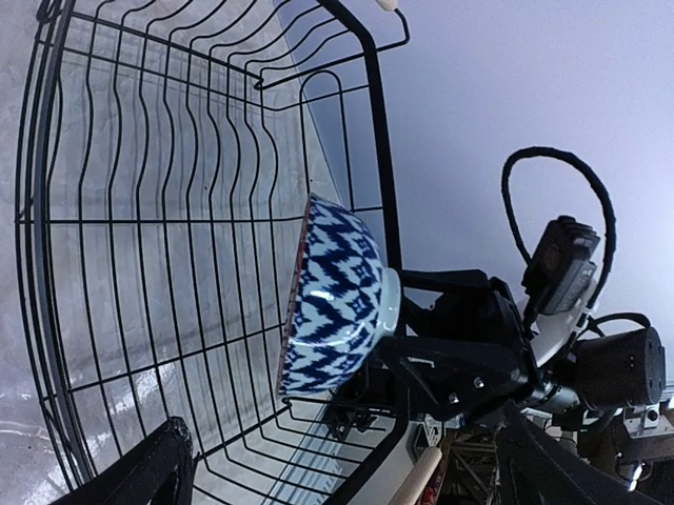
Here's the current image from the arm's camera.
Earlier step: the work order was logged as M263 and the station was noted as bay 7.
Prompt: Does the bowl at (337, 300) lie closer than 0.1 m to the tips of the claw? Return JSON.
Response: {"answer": true}

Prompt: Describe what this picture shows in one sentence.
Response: A black robot gripper holds a blue and white patterned bowl on its side over an empty black wire rack, with the camera's own gripper fingers showing at the bottom edges.

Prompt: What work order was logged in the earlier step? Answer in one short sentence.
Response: The work order was M263.

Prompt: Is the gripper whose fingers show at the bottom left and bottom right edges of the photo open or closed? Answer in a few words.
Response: It is open.

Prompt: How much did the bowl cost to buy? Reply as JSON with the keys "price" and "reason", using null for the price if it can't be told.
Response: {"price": null, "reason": "The photo doesn't show what the bowl cost."}

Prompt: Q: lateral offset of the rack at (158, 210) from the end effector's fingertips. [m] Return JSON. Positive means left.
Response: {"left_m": 0.159}

